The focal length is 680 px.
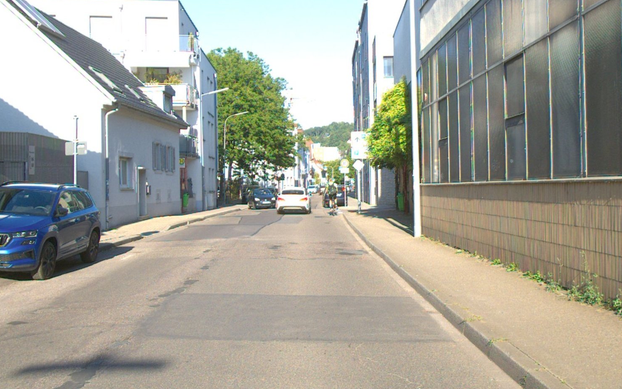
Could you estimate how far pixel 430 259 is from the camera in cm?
1325

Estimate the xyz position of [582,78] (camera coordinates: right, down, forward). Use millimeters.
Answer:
(3369, -1373, 8428)

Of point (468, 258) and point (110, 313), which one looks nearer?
point (110, 313)

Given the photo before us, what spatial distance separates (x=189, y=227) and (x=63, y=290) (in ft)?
55.0

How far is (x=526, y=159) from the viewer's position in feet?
35.3

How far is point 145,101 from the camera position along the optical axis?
3223cm

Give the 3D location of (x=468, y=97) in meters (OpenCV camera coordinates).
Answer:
(3.10, -1.82, 13.39)

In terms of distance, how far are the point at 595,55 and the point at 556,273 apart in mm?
2831

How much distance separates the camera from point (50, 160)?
21299 mm

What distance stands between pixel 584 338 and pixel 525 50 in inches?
205

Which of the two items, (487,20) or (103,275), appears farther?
(103,275)

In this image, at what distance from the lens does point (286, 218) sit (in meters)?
32.8

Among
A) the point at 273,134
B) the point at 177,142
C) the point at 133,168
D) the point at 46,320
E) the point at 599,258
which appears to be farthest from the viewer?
the point at 273,134

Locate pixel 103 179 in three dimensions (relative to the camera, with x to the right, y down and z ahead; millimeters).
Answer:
(-7720, -525, 25309)

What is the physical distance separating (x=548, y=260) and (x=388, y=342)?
3587 millimetres

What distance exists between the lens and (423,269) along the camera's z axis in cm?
1192

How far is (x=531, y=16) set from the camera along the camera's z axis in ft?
33.7

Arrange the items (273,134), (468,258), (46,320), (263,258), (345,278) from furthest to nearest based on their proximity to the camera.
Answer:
(273,134)
(263,258)
(468,258)
(345,278)
(46,320)

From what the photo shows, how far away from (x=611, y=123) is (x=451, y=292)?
299cm

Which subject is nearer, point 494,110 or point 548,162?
point 548,162

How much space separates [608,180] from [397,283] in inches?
171

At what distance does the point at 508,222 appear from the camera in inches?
441

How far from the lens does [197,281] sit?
11.4m
